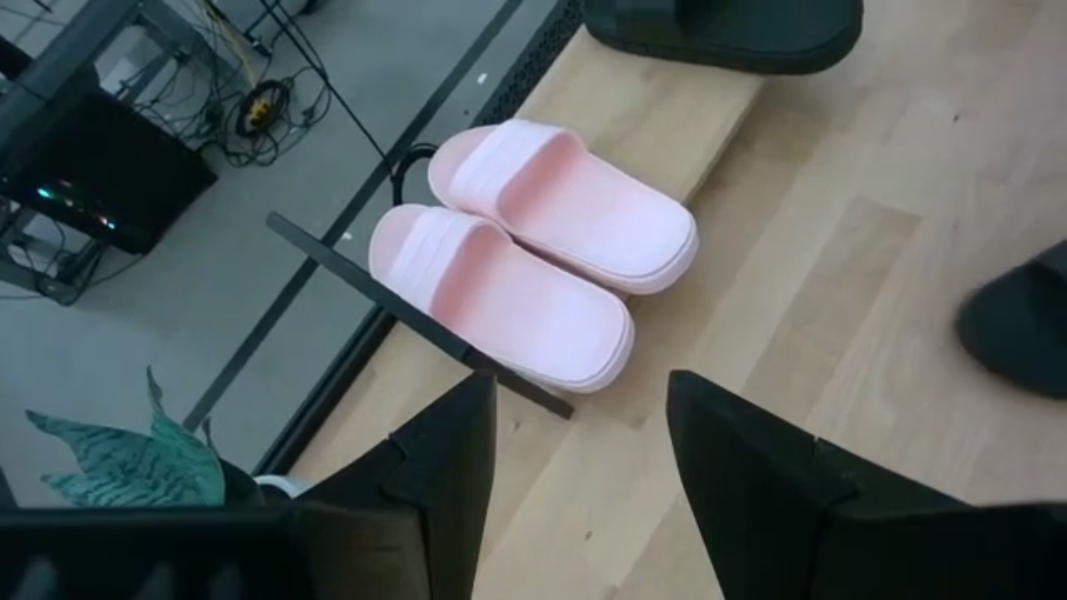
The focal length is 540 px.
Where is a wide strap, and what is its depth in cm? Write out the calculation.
Location: (517, 140)
Edges: (457, 207), (547, 125)
Apparent span = √((547 − 457)² + (207 − 125)²) = 122 px
Actual span ≈ 9.7 cm
Depth = focal length × actual span / apparent span = 540 × 9.7 / 122 = 42.9 cm
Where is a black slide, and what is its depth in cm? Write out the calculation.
Location: (757, 35)
Edges: (596, 37), (857, 37)
Apparent span = 857 − 596 = 261 px
Actual span ≈ 21.8 cm
Depth = focal length × actual span / apparent span = 540 × 21.8 / 261 = 45.1 cm
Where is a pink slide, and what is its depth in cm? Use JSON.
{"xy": [551, 324], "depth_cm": 38.9}
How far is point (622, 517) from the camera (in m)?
0.39
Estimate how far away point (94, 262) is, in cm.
225.2
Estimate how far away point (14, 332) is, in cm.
227.4
